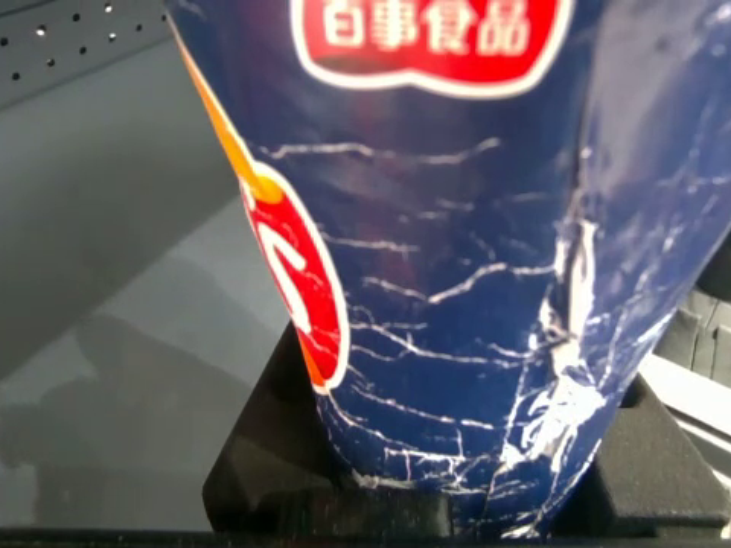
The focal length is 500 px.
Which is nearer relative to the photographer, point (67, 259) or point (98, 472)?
point (98, 472)

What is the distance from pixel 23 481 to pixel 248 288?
142 mm

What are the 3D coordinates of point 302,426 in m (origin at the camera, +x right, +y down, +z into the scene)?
(-0.010, 0.025, 0.081)

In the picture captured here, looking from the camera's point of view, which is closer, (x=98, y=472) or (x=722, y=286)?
(x=98, y=472)

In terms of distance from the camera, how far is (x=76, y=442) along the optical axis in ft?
0.780

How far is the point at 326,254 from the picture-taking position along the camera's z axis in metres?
0.051

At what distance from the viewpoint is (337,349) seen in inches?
2.33

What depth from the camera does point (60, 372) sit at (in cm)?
25.5

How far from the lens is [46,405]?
0.244 meters

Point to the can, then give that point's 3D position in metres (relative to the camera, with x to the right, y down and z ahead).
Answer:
(472,274), at (0.010, 0.000, 0.047)

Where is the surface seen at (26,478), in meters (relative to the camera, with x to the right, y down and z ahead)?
(-0.147, 0.089, 0.225)

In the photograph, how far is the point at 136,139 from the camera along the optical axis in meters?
0.357

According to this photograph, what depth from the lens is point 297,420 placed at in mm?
82

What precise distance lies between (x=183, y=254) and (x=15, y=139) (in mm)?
133

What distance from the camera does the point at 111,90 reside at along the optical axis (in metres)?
0.376

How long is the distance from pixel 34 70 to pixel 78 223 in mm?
119

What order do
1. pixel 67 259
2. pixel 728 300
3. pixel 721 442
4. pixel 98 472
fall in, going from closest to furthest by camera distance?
pixel 98 472
pixel 67 259
pixel 721 442
pixel 728 300

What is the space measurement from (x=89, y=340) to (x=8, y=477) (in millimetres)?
70
